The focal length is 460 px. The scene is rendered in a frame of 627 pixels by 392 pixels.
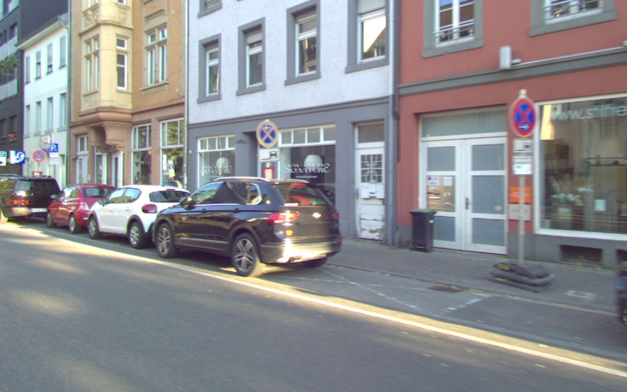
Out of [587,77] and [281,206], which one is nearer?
[281,206]

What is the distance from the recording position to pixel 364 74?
11657mm

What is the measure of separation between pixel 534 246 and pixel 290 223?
4840 millimetres

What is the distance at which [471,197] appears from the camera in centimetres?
1013

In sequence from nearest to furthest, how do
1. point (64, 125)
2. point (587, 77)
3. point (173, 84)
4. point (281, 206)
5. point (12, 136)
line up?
point (281, 206), point (587, 77), point (173, 84), point (64, 125), point (12, 136)

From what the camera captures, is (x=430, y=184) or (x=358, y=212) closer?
(x=430, y=184)

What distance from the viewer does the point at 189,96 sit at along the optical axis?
1721cm

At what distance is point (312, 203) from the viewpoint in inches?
315

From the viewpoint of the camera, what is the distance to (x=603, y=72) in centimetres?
800

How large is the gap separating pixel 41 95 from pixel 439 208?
90.8 feet

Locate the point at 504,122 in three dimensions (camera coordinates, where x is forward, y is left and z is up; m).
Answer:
(9.59, -4.01, 1.50)

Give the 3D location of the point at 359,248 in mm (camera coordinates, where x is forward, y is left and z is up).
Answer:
(10880, -1075, -1177)

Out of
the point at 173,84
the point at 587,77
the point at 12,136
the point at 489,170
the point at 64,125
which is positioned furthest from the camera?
the point at 12,136

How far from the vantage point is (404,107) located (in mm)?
10808

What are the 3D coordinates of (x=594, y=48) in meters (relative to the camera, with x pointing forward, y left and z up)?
(8.10, -5.04, 2.57)

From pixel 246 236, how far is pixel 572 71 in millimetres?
6573

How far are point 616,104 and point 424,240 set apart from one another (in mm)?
4503

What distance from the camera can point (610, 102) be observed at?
8769 millimetres

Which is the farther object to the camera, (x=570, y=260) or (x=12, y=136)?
(x=12, y=136)

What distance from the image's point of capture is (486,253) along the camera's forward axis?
9879 mm

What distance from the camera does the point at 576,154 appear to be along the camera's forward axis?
11034 mm

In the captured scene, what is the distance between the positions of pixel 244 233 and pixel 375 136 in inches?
235

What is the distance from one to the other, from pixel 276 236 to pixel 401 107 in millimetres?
5161
